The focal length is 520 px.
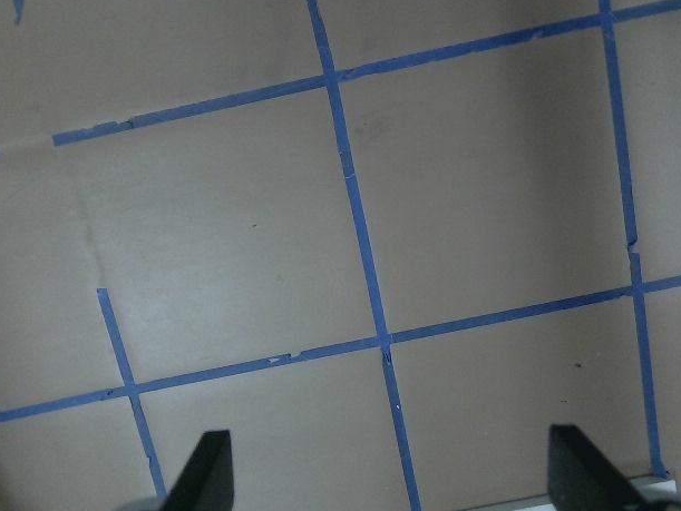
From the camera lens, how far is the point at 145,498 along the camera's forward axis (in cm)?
52.3

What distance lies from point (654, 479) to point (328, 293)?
0.37m

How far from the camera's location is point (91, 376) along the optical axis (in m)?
0.50

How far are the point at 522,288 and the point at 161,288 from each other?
33.3 cm

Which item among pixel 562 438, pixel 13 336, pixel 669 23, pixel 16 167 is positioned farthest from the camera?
pixel 13 336

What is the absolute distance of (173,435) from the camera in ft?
1.67

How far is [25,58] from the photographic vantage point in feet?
1.46

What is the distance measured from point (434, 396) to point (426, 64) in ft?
1.00

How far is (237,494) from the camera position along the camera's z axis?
52.0 cm

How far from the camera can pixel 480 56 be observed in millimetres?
437

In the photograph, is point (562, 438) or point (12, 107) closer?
point (562, 438)

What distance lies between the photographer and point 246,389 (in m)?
0.50

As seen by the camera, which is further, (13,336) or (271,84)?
(13,336)

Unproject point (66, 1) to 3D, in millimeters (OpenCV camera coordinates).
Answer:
(-231, -214, 436)

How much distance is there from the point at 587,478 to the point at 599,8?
1.420ft

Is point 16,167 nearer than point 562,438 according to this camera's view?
No

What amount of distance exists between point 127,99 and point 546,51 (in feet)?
1.18

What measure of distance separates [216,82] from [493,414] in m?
0.40

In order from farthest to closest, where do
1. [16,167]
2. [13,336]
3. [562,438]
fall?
[13,336]
[16,167]
[562,438]

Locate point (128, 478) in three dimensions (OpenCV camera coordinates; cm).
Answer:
(-21.1, 22.2, 51.9)

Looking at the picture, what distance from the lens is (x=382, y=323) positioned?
0.48m

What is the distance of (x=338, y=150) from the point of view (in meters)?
0.45

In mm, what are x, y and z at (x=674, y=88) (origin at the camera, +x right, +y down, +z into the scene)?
(287, -144, 438)
